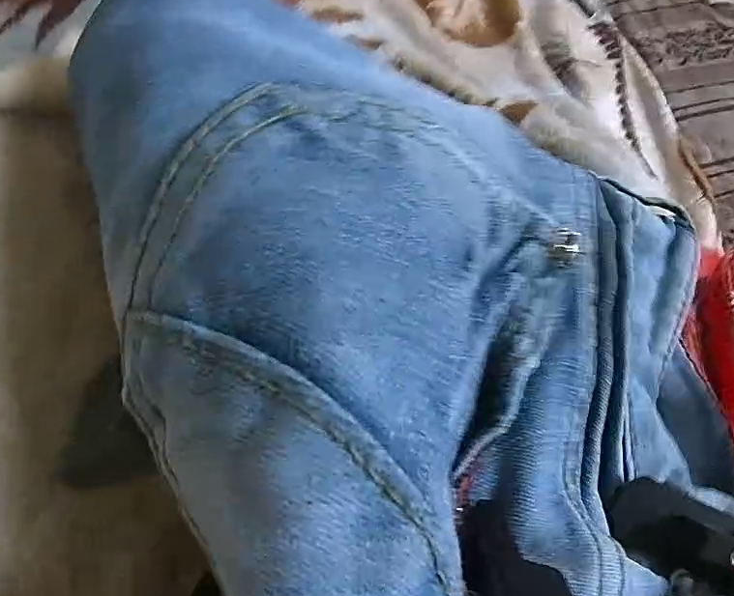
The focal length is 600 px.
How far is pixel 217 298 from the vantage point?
3.55 inches

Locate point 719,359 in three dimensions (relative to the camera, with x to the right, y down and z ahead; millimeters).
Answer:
(244, 37, 360)

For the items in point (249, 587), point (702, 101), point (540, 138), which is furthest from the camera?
point (702, 101)

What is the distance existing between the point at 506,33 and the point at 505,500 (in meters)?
0.35

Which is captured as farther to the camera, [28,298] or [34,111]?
[34,111]

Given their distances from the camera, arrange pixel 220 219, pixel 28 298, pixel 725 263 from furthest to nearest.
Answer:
pixel 725 263 → pixel 28 298 → pixel 220 219

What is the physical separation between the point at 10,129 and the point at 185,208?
8.4 centimetres

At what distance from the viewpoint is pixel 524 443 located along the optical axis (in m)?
0.12

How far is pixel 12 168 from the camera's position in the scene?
13.5 centimetres

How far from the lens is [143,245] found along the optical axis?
0.10 meters

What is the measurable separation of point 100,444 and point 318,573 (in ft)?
0.24

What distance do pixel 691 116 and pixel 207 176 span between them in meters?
0.63

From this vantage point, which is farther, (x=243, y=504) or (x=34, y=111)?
(x=34, y=111)

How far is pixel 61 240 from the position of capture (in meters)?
0.14

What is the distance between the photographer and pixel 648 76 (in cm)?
57.0

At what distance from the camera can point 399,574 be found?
75 mm

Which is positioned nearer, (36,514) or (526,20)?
(36,514)

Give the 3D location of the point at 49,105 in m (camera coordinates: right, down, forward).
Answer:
(-0.091, -0.058, 0.149)

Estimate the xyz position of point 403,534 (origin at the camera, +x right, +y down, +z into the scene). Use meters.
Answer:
(0.005, 0.033, 0.077)

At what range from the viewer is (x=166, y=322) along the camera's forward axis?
3.60 inches

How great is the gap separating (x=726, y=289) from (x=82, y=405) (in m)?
0.40

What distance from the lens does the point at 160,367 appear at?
0.300 ft
